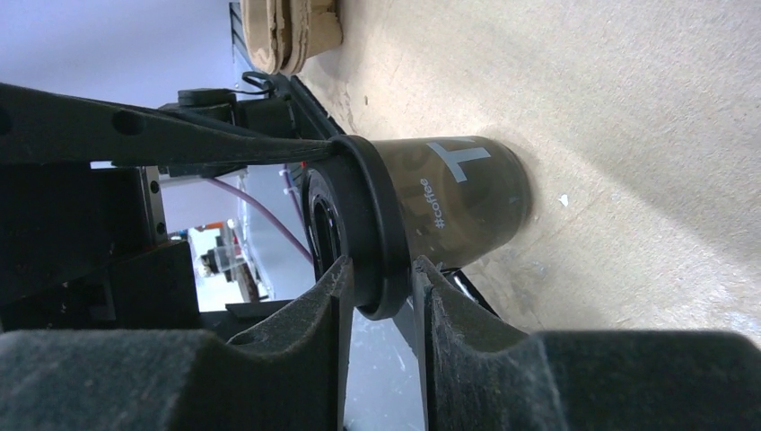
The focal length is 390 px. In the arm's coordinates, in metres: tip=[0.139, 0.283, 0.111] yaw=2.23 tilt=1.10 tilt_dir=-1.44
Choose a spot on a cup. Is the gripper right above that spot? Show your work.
Cup: pixel (458, 202)
Spot straight below the gripper: (384, 261)
Offset right in the picture ≈ -0.011 m (as if seen from straight overhead; perspective puts the point's pixel right of the landing spot)
Offset up in the picture ≈ 0.012 m
Picture right, in the arm's axes = (cos(yaw), sin(yaw)) = (cos(2.23), sin(2.23)) = (-0.612, 0.790)
Picture up, in the arm's axes = (-sin(yaw), cos(yaw)) = (-0.790, -0.612)
Move = offset right * picture right + offset up * picture up = -0.011 * (-0.612, 0.790) + 0.012 * (-0.790, -0.612) = (-0.003, -0.016) m
Target = tip + move = (0.139, 0.283) + (-0.003, -0.016) = (0.136, 0.267) m
Length of the move = sqrt((-0.003)^2 + (-0.016)^2) = 0.016 m
Lined up (within 0.02 m)? 0.016 < 0.02, so yes
